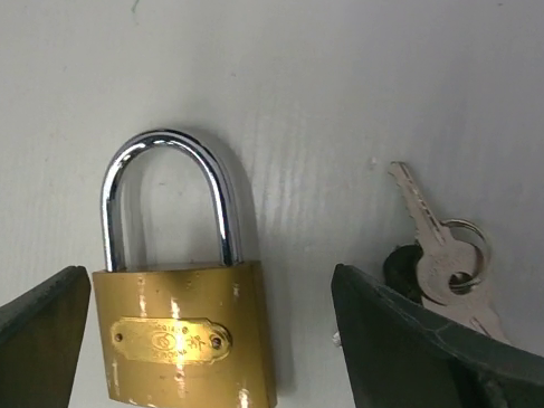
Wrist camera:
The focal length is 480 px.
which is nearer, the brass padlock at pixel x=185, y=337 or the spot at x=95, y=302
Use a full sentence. Depth-wise, of the brass padlock at pixel x=185, y=337 and the spot at x=95, y=302, the nearer is the brass padlock at pixel x=185, y=337.
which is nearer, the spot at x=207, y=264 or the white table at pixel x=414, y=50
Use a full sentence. Depth-wise, of the spot at x=207, y=264 and the white table at pixel x=414, y=50, the nearer is the white table at pixel x=414, y=50.
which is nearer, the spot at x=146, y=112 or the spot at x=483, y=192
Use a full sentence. Depth-wise, of the spot at x=146, y=112 and the spot at x=483, y=192, the nearer is the spot at x=483, y=192.
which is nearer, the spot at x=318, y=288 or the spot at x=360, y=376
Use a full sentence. Depth-wise, of the spot at x=318, y=288 and the spot at x=360, y=376, the nearer is the spot at x=360, y=376.
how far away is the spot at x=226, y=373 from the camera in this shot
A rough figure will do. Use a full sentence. The spot at x=226, y=373 appears at a camera distance of 16 cm.
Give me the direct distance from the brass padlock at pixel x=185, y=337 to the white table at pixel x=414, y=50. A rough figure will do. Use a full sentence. The distance from the brass padlock at pixel x=185, y=337 to the white table at pixel x=414, y=50 is 11 cm.
